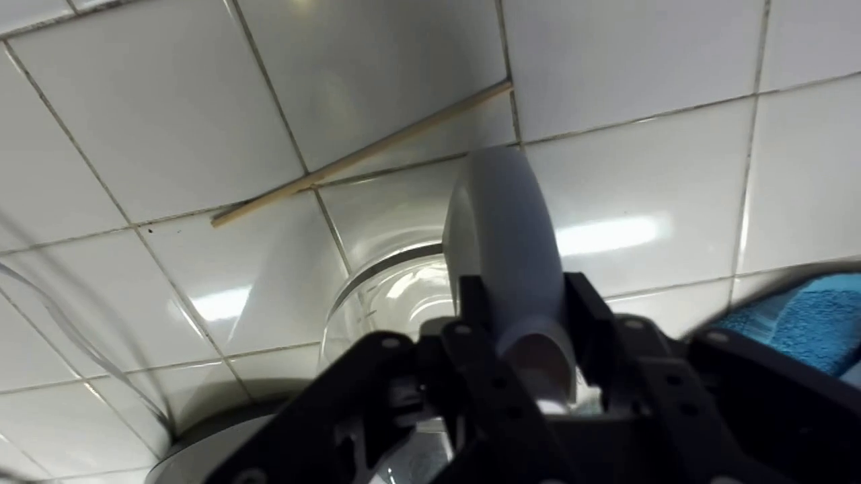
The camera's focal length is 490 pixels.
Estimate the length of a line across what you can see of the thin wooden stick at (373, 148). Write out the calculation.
Actual size ≈ 18.1 cm
Opposite edges: (212, 225), (512, 84)
Size in pixels = √((512 - 212)² + (225 - 84)²) = 331 px
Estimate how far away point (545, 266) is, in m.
0.155
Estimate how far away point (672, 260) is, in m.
0.285
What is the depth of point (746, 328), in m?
0.294
